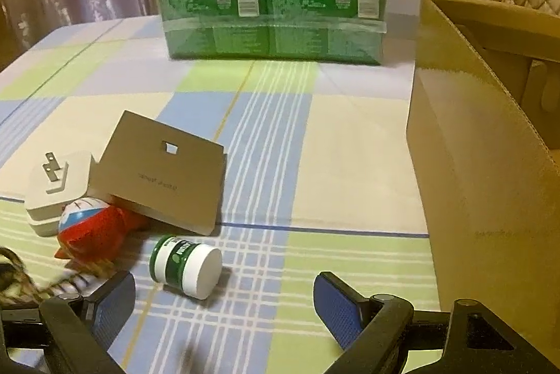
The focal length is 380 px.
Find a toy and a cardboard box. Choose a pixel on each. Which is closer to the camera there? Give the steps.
Toy: pixel (92, 230), depth ~ 22.1 cm
Cardboard box: pixel (163, 172), depth ~ 26.6 cm
Comparison: 22.1 < 26.6
Closer: toy
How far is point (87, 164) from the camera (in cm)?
28.5
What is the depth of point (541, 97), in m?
0.232
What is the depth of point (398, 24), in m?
0.493
